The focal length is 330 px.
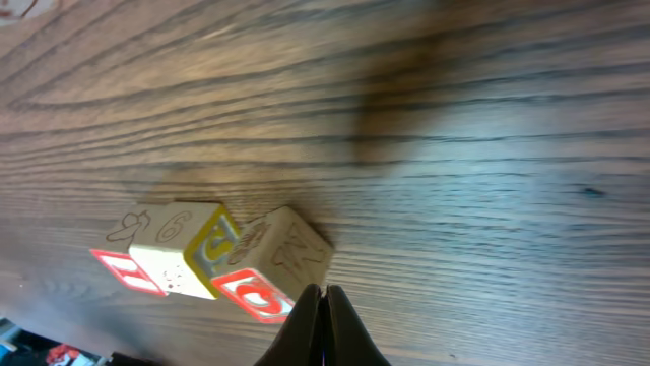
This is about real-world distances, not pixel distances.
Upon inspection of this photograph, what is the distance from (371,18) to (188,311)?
0.827 feet

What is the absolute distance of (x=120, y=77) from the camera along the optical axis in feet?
0.370

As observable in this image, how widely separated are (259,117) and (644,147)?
0.319ft

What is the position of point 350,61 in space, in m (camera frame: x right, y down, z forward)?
(0.007, -0.030, 0.082)

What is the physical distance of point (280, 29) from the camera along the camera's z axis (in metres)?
0.083

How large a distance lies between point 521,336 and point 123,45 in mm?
180

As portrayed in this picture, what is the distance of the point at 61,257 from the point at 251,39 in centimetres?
29.3

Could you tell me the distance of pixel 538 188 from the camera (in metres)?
0.087

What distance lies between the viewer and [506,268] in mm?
110

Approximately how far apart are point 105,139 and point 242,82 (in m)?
0.082

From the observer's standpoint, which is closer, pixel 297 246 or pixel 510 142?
pixel 510 142

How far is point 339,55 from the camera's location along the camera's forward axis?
8.2 centimetres

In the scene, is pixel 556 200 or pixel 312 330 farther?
pixel 556 200

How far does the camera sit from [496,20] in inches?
2.62

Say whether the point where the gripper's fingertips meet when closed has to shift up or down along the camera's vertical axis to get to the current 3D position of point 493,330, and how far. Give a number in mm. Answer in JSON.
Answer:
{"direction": "down", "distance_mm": 27}

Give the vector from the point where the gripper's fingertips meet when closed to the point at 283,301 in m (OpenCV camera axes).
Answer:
(-0.013, 0.007, 0.020)

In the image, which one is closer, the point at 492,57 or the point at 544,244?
the point at 492,57

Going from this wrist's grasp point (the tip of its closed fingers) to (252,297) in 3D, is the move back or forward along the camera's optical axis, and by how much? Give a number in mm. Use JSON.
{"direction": "forward", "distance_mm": 25}

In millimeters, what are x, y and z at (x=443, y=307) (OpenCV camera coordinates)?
(51, 53, 137)

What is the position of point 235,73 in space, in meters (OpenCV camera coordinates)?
(-0.025, -0.032, 0.096)

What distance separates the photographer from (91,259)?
0.250 metres

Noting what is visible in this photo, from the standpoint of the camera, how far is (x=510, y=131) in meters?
0.080

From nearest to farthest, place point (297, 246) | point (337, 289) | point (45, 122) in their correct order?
point (337, 289), point (297, 246), point (45, 122)

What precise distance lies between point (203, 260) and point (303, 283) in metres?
0.042

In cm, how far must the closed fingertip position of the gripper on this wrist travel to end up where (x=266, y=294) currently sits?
2.8

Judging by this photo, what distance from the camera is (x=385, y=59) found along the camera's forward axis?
79mm

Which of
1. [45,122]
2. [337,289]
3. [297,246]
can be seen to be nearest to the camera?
[337,289]
